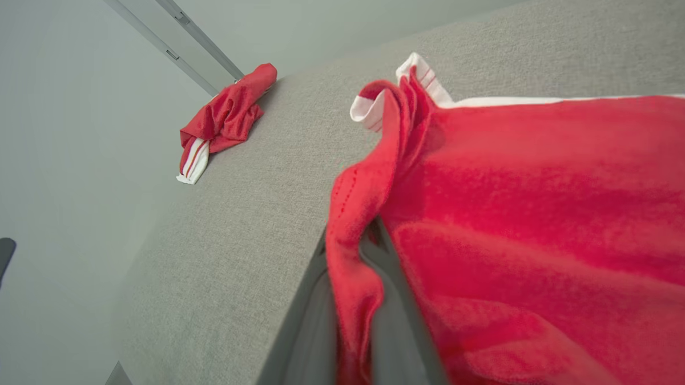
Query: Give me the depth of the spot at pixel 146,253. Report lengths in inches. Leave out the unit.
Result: 15.6
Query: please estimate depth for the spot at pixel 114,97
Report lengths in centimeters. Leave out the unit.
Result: 70.4
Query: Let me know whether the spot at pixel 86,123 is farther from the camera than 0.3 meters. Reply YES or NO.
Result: YES.
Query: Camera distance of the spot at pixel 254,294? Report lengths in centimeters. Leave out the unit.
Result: 22.1
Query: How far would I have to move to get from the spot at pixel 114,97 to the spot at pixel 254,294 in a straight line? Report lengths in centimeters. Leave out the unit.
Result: 78.0
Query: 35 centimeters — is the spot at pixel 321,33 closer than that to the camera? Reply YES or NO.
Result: NO.
